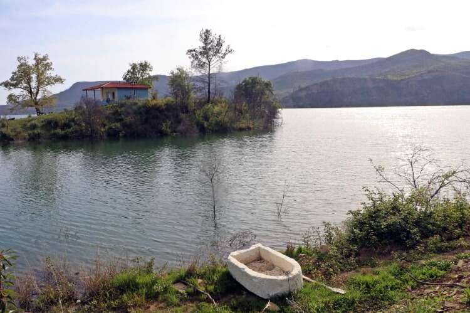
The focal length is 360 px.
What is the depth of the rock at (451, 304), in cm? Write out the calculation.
Edges: (444, 303), (457, 306)
Real span ≈ 23.7 cm
Span in the image = √((457 − 444)² + (306 − 303)²) = 13 px
Depth = focal length × real span / span in the image = 360 × 23.7 / 13 = 656.3 cm
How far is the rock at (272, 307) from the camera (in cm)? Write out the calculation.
Edges: (263, 307), (279, 308)
Real span ≈ 34.1 cm
Span in the image = √((279 − 263)² + (308 − 307)²) = 16 px
Depth = focal length × real span / span in the image = 360 × 34.1 / 16 = 767.2 cm
